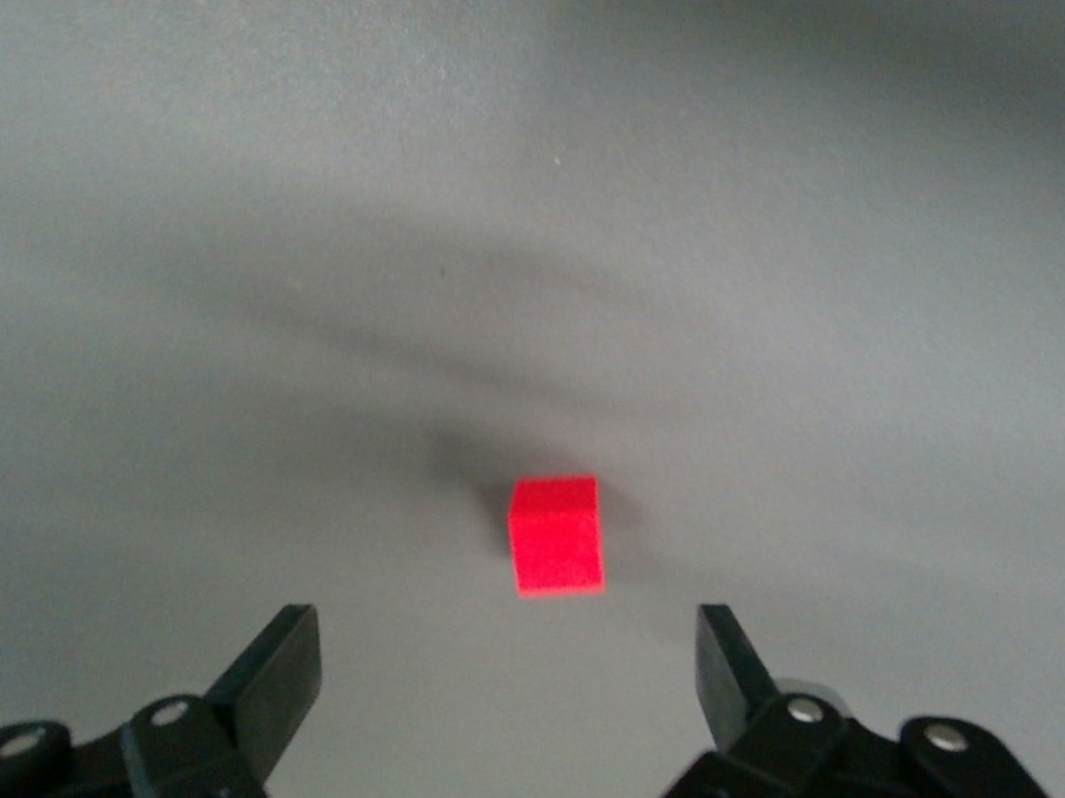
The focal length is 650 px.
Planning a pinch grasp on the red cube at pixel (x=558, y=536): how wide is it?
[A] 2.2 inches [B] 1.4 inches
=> B
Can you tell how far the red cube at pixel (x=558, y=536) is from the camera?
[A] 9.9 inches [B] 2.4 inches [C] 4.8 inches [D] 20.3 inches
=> A
